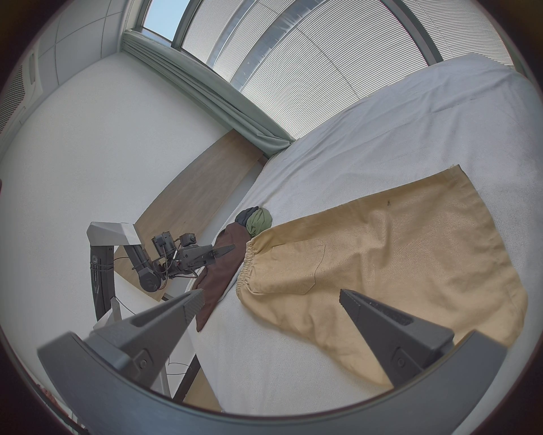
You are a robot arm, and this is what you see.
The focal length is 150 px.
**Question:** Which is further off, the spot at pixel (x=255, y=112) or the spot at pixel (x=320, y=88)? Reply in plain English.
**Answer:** The spot at pixel (x=255, y=112), it's more distant.

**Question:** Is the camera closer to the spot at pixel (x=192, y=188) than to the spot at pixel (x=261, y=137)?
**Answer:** Yes.

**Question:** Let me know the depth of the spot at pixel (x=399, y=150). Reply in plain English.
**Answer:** It's roughly 254 mm from the lens.

